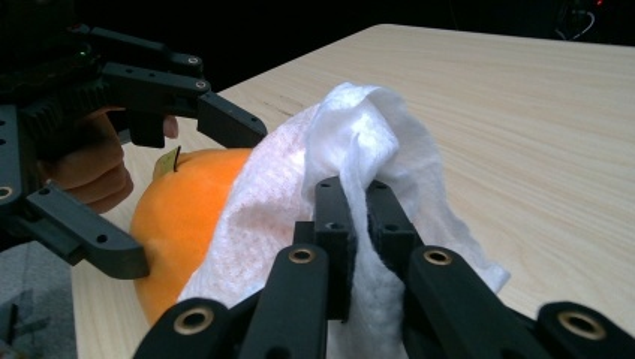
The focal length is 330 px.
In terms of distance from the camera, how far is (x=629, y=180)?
0.224 metres

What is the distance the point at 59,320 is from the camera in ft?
3.508

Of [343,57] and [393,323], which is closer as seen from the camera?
[393,323]

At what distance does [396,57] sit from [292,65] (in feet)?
0.568

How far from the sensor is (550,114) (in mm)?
302

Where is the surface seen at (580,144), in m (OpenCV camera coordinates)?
(0.214, -0.029, 0.261)

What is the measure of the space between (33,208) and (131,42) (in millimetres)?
97

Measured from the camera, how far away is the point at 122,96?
15.7cm

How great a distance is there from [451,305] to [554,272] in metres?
0.175

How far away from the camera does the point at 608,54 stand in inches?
14.50

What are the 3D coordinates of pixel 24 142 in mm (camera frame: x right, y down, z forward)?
(-117, -15, 130)

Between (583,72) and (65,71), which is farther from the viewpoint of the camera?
(583,72)

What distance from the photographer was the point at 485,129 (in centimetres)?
30.3

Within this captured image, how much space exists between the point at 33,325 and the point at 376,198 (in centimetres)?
145.6

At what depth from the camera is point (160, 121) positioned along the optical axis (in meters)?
0.166

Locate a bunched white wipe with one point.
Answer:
[352,141]

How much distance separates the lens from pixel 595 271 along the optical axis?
180mm

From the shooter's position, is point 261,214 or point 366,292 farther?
point 261,214
